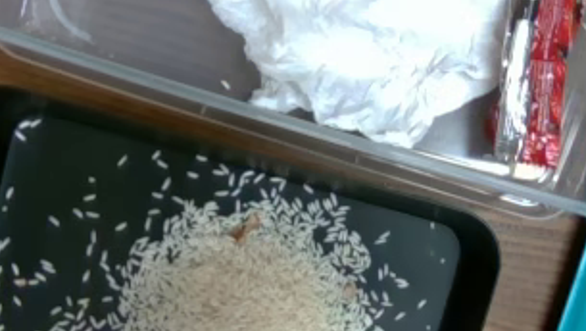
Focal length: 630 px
Q1. What distance is there between the surface at x=252, y=297 and the surface at x=198, y=258 (cm)?
A1. roughly 3.5cm

Q2. What distance is there between the surface at x=583, y=89 and the surface at x=462, y=33 (cm)?
A2. roughly 7.7cm

Q3. What distance is there between the surface at x=208, y=116 and the surface at x=29, y=291 (cm)?
A3. roughly 13.5cm

Q4. What's the depth to the surface at x=462, y=33 (cm)?
A4. Roughly 31.0cm.

